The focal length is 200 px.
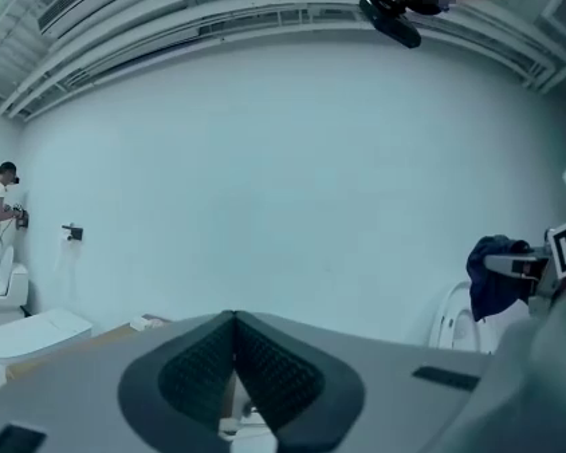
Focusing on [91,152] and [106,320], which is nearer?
[106,320]

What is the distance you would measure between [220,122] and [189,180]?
393 mm

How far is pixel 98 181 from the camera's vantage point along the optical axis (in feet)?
3.469

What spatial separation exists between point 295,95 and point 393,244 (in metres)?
0.947

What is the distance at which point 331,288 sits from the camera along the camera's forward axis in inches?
38.19

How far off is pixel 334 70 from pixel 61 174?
2.348 meters

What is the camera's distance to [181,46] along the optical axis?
1.019 metres

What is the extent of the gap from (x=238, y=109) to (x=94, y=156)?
1.202 m

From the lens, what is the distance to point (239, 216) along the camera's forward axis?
39.65 inches

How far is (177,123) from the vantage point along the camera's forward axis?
1.067 metres

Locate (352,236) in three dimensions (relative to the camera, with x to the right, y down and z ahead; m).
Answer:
(0.330, 0.049, 0.986)

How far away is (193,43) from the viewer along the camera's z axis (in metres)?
1.010

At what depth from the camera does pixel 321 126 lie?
1.035 metres

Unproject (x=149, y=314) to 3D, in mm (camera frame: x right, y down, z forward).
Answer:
(-752, 541, 977)

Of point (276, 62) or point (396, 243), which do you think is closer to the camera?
point (396, 243)

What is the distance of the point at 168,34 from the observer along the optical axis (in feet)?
3.083

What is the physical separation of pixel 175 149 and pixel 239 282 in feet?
2.854

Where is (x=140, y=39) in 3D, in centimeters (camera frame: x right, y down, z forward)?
(-97.7, -142.1, 90.1)

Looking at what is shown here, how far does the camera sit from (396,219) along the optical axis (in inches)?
38.90

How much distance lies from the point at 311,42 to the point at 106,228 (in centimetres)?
189.4
